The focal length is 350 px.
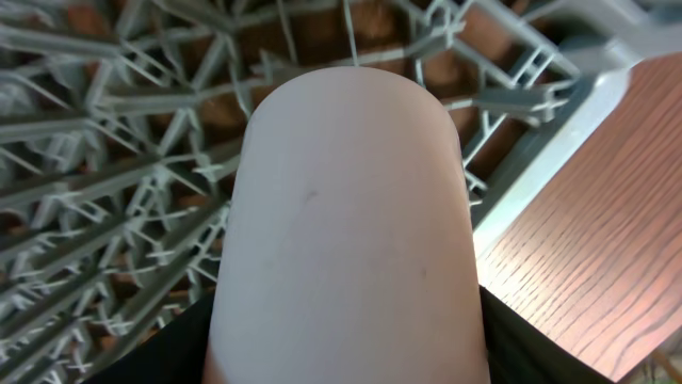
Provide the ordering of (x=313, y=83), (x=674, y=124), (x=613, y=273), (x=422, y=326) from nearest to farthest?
(x=422, y=326) < (x=313, y=83) < (x=674, y=124) < (x=613, y=273)

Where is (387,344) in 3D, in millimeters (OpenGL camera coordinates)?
(9, -28, -63)

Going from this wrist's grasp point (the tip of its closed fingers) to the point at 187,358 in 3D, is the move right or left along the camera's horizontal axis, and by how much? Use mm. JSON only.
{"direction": "left", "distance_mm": 34}

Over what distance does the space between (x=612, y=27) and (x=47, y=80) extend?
1.054 feet

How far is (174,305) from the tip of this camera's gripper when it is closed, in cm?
22.5

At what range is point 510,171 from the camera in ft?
0.73

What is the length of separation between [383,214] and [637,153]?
25.6 centimetres

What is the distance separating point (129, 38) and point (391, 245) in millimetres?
227

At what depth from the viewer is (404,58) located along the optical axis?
0.21 metres

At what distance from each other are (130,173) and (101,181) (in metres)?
0.02

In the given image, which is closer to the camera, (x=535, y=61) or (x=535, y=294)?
(x=535, y=61)

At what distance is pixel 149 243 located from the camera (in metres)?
0.25

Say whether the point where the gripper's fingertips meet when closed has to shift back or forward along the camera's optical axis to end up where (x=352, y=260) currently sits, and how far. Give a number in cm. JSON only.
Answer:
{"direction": "back", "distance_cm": 2.7}

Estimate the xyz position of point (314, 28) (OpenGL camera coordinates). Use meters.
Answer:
(-0.014, 0.101, -0.215)

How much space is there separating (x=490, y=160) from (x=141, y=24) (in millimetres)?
241

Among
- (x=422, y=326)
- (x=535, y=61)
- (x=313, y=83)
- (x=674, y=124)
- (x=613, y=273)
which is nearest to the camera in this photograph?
(x=422, y=326)

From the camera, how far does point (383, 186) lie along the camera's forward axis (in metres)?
0.08

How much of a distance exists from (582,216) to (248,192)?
259 millimetres

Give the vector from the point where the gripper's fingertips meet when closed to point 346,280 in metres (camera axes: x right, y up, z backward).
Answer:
(0.002, 0.018, 0.029)

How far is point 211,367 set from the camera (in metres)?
0.07

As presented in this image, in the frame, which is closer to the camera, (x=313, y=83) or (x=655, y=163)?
(x=313, y=83)

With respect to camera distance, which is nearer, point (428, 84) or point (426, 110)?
point (426, 110)

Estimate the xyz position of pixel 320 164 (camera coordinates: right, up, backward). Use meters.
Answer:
(-0.004, 0.006, -0.078)

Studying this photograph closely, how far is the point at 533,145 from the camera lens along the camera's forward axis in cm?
21.6

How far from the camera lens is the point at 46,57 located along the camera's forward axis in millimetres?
217

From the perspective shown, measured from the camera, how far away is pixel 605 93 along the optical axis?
195 mm

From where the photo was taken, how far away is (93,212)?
0.819 ft
